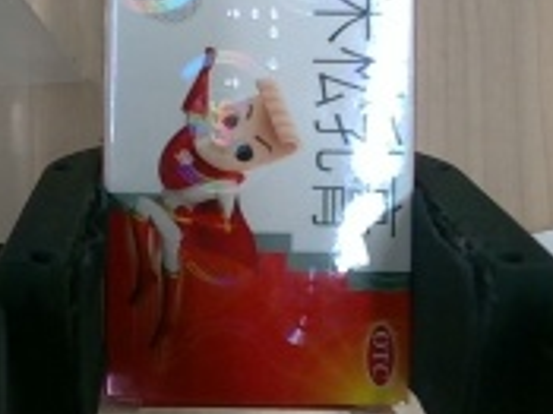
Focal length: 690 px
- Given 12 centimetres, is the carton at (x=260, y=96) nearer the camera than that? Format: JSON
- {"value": true}
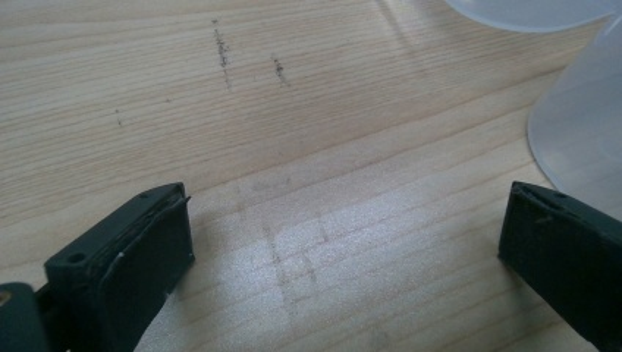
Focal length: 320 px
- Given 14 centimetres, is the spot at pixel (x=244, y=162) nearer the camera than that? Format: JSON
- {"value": true}
